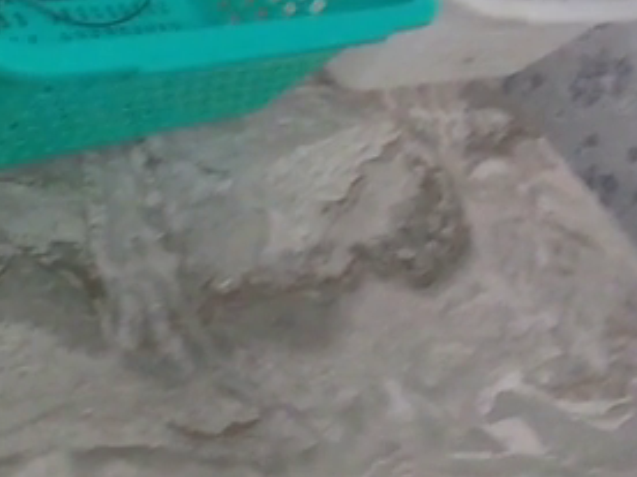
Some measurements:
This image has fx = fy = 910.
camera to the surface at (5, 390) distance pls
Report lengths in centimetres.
about 30.5 centimetres

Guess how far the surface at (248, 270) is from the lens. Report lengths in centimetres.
about 40.4 centimetres

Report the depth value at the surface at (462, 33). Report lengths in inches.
about 18.7 inches

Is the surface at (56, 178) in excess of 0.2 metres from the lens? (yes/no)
yes

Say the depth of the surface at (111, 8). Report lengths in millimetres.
about 455 millimetres

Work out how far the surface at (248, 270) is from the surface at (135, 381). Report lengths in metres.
about 0.086 metres

